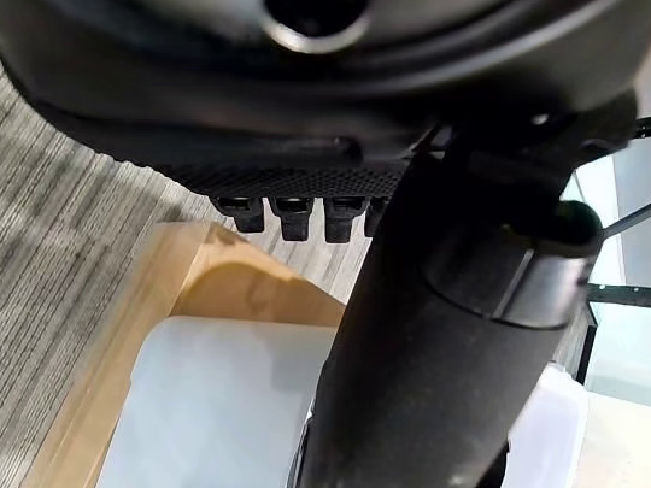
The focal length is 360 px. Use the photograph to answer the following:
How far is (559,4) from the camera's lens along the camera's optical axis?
4.0 cm

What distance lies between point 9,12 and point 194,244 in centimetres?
41.5

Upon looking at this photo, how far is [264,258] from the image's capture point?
1.605ft

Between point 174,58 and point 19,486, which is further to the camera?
point 19,486

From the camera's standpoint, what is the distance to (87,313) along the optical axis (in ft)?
1.449

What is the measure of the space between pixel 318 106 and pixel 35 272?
1.610 ft

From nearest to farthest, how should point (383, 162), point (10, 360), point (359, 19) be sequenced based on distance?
point (359, 19) → point (383, 162) → point (10, 360)

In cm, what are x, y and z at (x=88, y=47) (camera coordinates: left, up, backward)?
(2.9, 2.4, -4.7)

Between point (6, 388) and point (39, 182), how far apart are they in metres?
0.234

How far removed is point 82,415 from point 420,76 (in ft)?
1.648

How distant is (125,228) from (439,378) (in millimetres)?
497

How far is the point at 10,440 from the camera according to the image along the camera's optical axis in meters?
0.394

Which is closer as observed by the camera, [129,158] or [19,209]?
[129,158]

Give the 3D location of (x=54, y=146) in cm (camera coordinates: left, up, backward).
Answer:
(31.2, 11.2, -42.8)

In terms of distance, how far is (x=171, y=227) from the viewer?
19.45 inches

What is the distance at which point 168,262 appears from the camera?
0.458 meters

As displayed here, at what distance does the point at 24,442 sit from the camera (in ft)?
1.321

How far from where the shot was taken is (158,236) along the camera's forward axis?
496mm

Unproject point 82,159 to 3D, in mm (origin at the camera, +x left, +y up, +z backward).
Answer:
(291, 100, -444)

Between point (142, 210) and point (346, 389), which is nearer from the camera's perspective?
point (346, 389)

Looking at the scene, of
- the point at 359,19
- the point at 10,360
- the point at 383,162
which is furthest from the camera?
the point at 10,360

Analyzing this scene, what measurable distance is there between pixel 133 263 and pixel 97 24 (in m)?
0.487

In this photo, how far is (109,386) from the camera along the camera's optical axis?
401 mm
